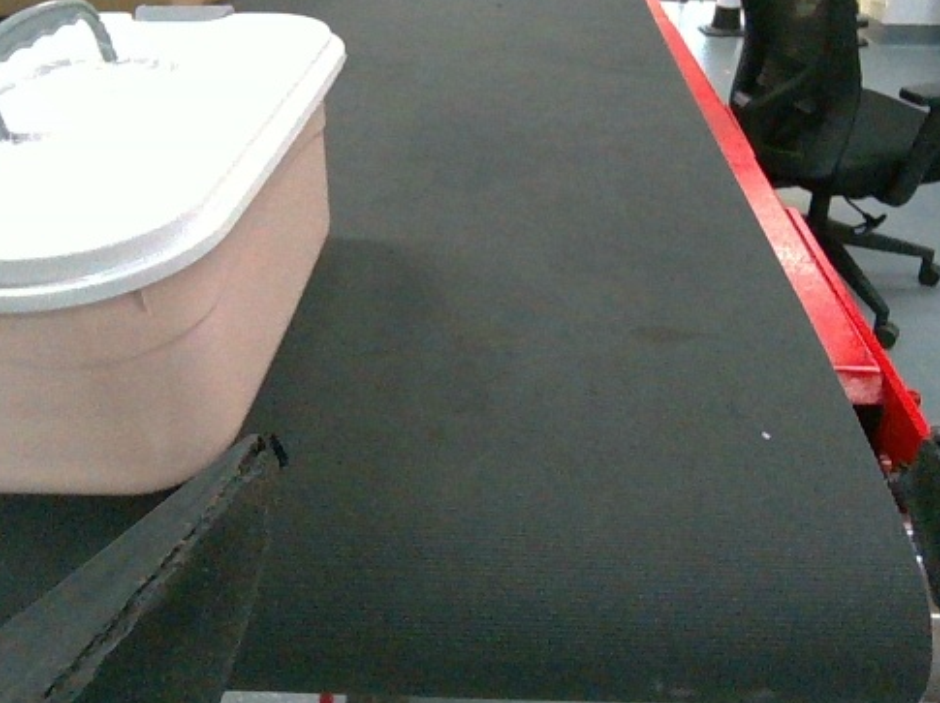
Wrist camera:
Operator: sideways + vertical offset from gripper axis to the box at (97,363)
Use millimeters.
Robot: Left by 176 mm, down by 108 mm
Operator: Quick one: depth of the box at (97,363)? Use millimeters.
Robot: 302 mm
